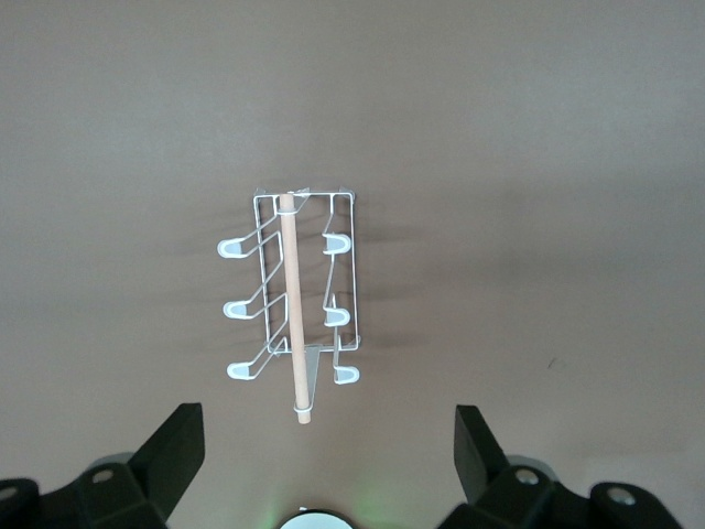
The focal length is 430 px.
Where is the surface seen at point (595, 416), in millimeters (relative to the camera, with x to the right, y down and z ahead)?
(382, 234, 675)

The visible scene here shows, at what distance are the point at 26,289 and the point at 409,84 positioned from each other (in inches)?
23.81

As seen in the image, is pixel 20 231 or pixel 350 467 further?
pixel 350 467

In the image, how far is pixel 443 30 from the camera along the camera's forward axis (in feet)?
1.741

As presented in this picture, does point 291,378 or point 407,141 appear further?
point 291,378

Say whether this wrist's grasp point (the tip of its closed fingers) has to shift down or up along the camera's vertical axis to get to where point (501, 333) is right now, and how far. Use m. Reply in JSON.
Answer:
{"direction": "down", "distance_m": 0.034}

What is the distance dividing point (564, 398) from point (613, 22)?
0.530 meters

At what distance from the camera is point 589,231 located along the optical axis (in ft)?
1.965

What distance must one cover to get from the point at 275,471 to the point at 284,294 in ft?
1.021

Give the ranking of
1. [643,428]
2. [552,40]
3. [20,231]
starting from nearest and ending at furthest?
[552,40] < [20,231] < [643,428]

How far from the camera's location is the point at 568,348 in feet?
2.115

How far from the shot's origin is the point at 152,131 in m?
0.556

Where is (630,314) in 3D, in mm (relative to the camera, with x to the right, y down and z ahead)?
(410, 68, 632)

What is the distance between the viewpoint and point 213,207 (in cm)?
58.2

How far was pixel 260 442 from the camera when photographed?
2.224 feet

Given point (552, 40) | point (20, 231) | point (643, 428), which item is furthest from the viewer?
point (643, 428)

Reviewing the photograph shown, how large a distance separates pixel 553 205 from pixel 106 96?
611 millimetres

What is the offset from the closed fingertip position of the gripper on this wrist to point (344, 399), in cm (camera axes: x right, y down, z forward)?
(-0.8, 13.9, 49.7)

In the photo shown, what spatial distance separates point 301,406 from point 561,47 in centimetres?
54.1

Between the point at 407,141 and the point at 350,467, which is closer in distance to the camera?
the point at 407,141

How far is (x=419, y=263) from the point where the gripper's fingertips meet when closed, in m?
0.459

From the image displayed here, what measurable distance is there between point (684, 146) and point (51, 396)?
98.4 cm

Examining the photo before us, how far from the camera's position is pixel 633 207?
0.591m

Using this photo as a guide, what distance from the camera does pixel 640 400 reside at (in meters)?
0.669

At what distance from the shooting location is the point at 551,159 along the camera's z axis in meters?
0.573

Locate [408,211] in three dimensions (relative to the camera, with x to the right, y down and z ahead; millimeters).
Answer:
(72, -80, 588)

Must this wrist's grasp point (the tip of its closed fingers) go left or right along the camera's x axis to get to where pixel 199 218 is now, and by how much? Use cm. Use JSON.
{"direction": "left", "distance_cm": 20.4}
